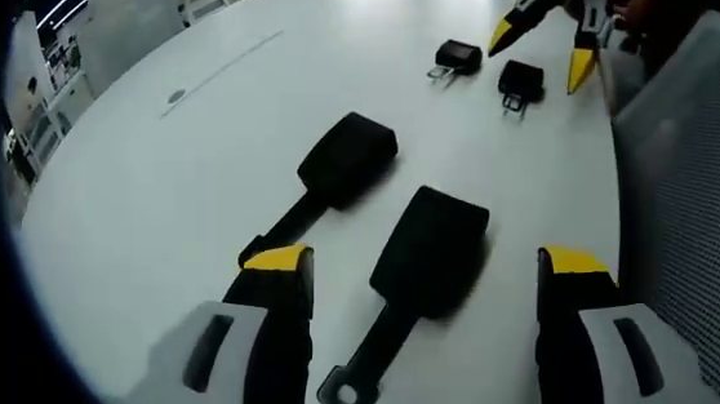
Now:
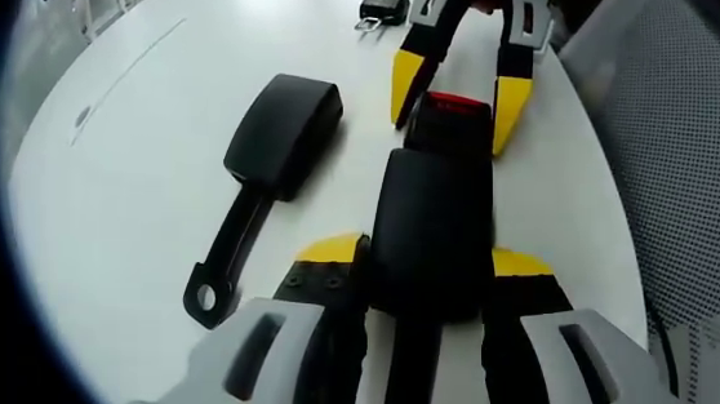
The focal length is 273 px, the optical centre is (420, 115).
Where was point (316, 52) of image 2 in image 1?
[392, 90]
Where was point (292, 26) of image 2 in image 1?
[376, 60]
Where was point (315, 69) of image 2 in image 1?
[387, 105]
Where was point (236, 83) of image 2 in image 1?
[319, 105]
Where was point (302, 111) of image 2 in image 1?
[362, 148]
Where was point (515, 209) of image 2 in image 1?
[516, 261]
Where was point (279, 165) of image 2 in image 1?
[336, 184]
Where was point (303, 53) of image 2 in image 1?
[381, 89]
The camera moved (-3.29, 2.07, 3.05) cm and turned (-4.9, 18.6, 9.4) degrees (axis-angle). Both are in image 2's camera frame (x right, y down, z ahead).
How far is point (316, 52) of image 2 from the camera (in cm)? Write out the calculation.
Same point in image 1: (392, 90)
Lens distortion: too large to triangulate
Depth by eye ≈ 24.6 cm
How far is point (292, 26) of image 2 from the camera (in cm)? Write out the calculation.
Same point in image 1: (376, 60)
Lens distortion: too large to triangulate
Depth by eye ≈ 28.3 cm
